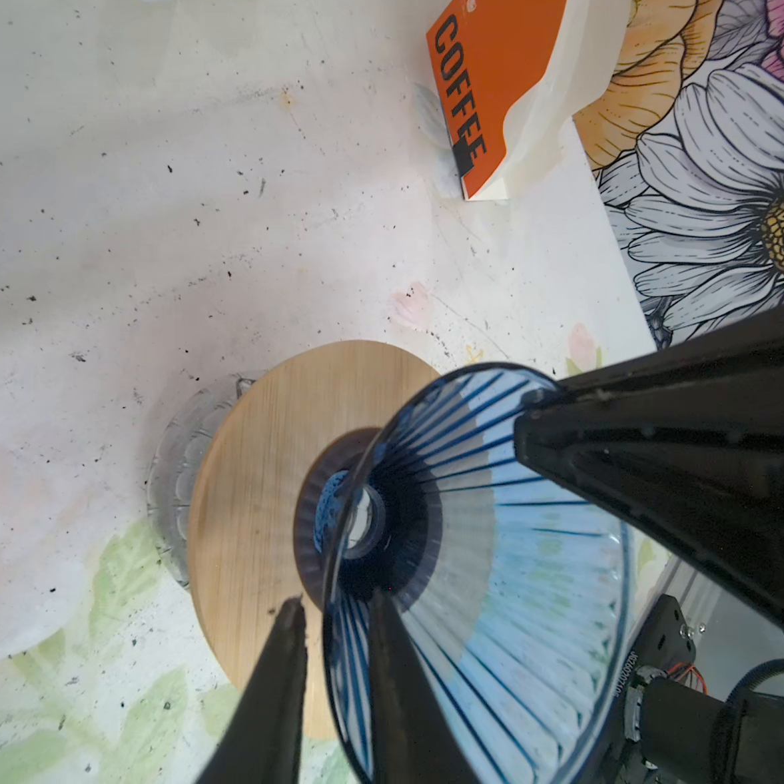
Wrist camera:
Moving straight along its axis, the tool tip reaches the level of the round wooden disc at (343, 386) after 73 millimetres.
